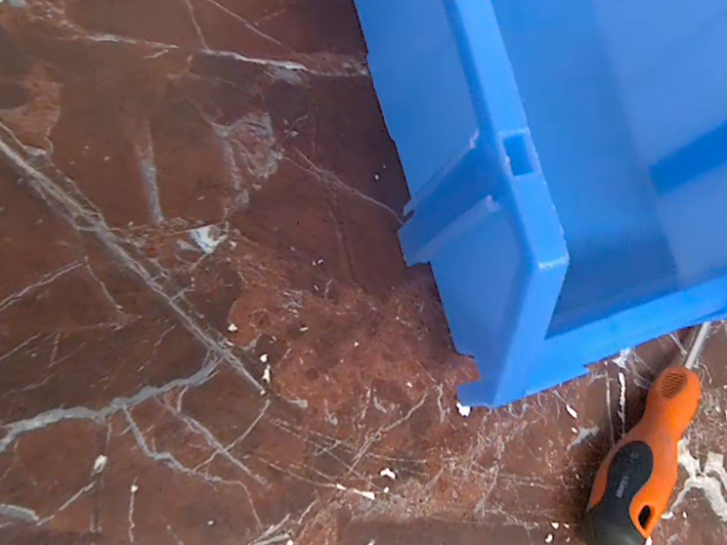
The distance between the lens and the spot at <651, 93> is 30.8 cm.
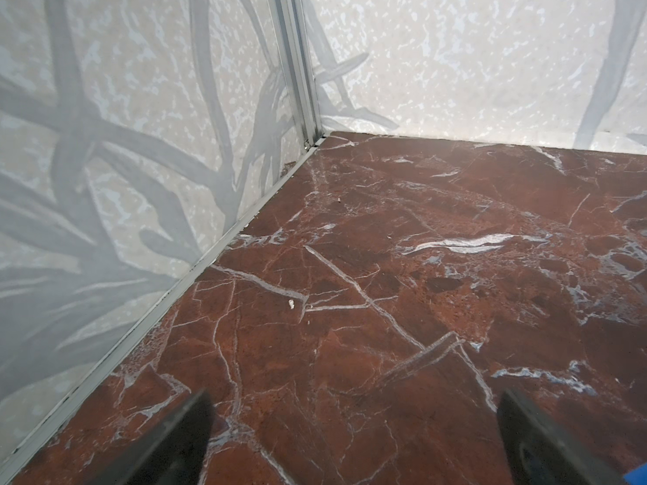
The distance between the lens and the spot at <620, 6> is 26.2 cm.
